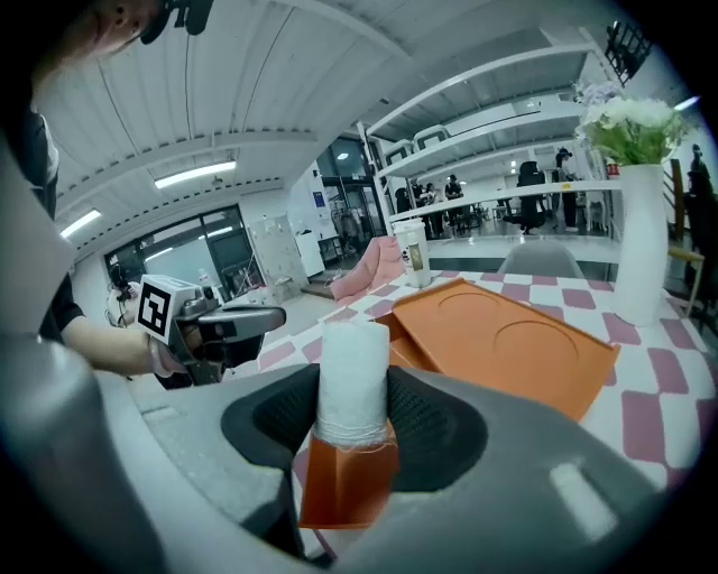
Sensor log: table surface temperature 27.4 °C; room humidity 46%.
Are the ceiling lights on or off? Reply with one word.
On
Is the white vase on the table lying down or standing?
Standing upright
quick check: the lid at (506, 342) or the cylinder at (353, 376) closer to cam? Reply in plain English.
Comparing the lid at (506, 342) and the cylinder at (353, 376), the smaller distance from the camera belongs to the cylinder.
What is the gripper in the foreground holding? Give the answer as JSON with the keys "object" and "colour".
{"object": "cylindrical roll", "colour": "white"}
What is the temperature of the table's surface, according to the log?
The table's surface temperature is 27.4 °C.
